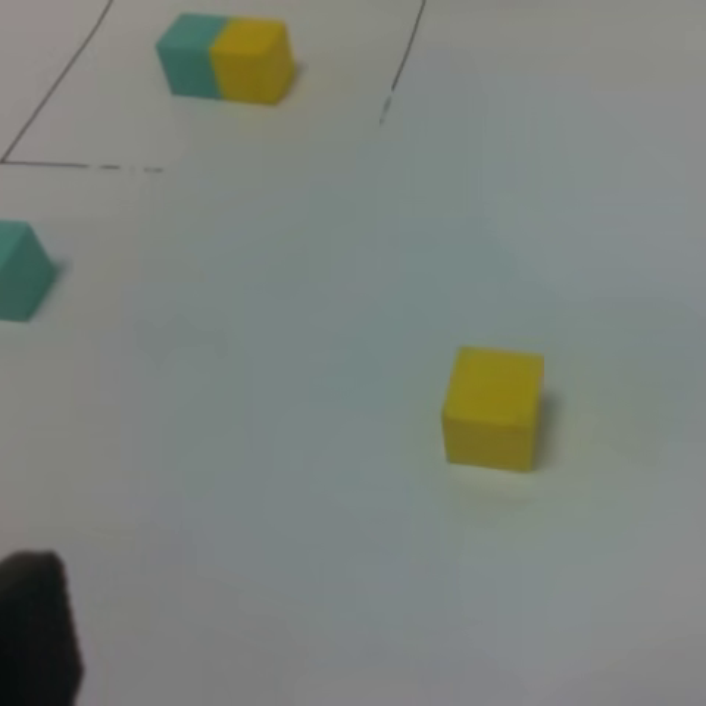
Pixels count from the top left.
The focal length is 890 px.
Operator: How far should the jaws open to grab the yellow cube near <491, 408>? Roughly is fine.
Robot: about 0.04 m
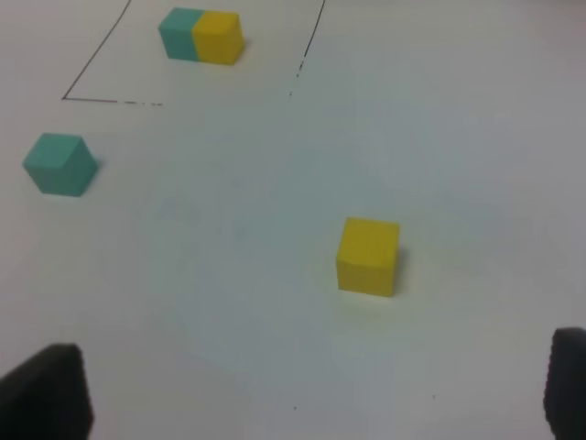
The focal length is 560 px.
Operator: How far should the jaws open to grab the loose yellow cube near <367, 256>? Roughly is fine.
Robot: about 0.04 m
